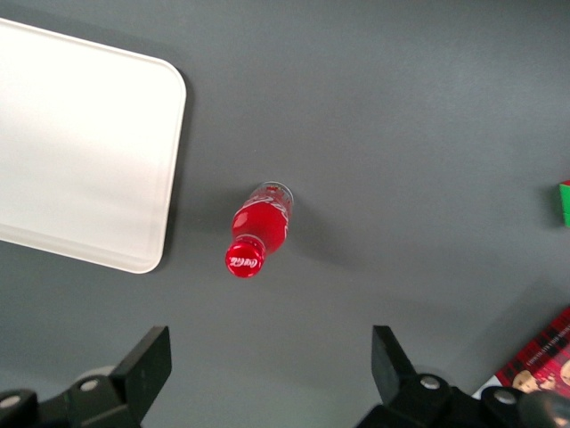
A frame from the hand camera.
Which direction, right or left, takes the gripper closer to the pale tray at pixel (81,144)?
left

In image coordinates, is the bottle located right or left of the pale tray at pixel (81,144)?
right

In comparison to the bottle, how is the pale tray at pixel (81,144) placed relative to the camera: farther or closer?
farther

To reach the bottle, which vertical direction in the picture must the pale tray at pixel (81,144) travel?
down

